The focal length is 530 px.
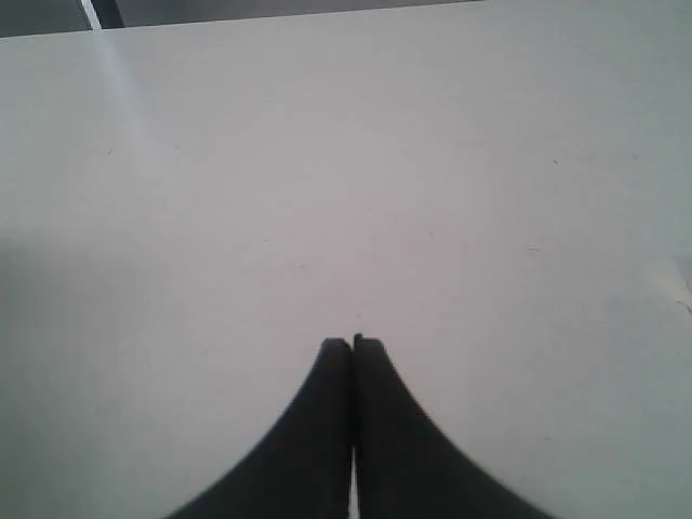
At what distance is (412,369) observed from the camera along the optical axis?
0.965ft

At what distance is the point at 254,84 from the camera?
584 mm

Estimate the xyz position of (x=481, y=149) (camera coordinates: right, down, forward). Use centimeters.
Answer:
(12.0, -7.5, 46.4)

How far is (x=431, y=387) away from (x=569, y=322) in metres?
0.094

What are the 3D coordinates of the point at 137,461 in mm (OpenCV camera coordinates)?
(-101, 111, 264)

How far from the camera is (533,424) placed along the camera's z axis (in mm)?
264

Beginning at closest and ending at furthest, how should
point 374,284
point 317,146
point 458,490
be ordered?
point 458,490 < point 374,284 < point 317,146

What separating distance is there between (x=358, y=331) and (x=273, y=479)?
0.767 ft

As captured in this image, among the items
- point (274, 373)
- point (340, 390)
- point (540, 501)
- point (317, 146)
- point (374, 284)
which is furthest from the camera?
point (317, 146)

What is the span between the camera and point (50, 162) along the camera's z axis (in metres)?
0.490

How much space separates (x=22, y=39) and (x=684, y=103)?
2.591 feet

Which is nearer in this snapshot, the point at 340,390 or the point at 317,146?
the point at 340,390

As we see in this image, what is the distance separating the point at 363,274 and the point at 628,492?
0.186 m

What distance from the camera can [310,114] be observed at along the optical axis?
20.83 inches

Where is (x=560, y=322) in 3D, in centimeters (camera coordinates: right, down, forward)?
(12.6, 5.1, 31.3)

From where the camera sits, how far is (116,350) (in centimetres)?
31.9

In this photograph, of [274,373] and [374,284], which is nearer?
[274,373]

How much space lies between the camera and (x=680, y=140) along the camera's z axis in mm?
450

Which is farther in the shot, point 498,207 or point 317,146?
point 317,146

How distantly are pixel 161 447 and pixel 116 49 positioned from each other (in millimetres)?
568

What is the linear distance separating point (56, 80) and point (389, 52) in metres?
0.385

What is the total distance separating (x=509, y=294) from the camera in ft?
1.089

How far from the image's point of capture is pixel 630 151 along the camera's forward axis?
443 millimetres
